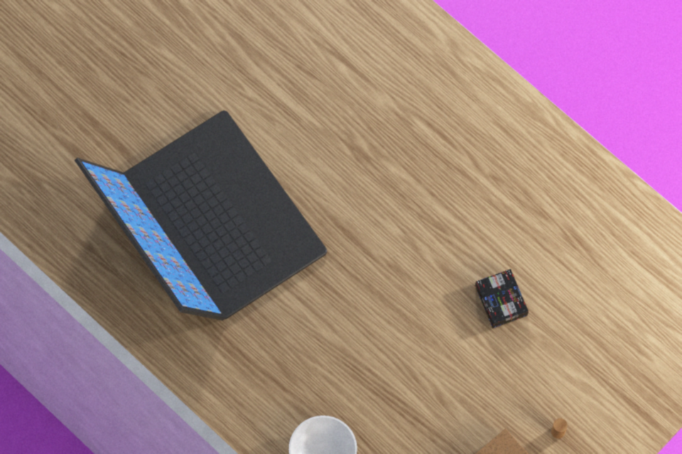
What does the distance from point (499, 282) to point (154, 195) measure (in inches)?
26.26

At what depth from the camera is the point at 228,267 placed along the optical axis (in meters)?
4.638

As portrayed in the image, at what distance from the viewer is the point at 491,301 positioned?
4.601m

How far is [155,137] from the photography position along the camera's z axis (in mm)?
4737

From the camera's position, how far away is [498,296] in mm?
4604

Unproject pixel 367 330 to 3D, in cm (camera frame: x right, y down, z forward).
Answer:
(4.9, 19.2, 461.2)

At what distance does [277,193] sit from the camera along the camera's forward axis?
4.688 metres

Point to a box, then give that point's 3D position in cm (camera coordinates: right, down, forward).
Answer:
(501, 298), at (29.7, 13.2, 460.4)

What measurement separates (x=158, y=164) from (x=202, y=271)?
22.9 cm

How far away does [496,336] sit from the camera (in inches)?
181.52

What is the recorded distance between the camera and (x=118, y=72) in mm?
4781

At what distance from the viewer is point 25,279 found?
13.561 ft

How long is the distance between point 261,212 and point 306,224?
8.8 centimetres

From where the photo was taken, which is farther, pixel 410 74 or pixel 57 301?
pixel 410 74

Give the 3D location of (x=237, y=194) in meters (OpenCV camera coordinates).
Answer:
(-0.194, -0.062, 4.687)

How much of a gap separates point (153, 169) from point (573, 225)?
2.611ft

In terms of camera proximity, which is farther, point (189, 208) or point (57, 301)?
point (189, 208)
